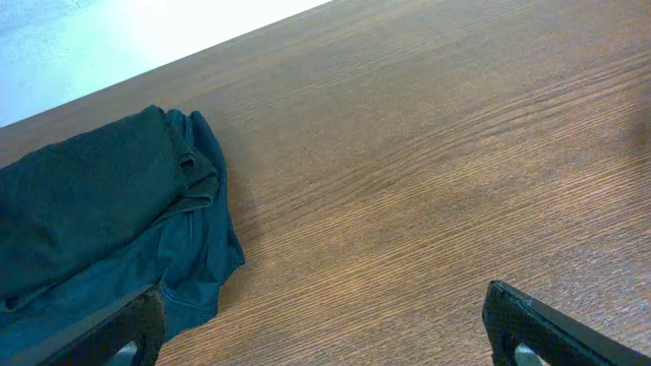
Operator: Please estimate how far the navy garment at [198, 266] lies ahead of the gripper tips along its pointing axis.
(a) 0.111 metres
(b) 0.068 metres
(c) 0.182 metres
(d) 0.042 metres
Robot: a
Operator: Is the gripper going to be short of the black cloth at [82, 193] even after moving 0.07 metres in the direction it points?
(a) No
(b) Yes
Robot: b
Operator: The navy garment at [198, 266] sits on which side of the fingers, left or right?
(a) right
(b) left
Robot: b
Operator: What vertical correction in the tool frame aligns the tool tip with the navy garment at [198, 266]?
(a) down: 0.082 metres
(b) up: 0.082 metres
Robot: a
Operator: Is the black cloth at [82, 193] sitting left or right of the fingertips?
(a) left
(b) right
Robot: a
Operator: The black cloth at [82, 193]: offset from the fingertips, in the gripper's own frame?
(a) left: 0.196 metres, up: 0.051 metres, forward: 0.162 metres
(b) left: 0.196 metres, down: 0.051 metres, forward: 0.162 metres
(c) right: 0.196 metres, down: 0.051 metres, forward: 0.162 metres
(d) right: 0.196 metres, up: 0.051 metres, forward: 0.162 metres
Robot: b
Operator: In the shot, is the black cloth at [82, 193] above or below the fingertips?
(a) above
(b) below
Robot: a
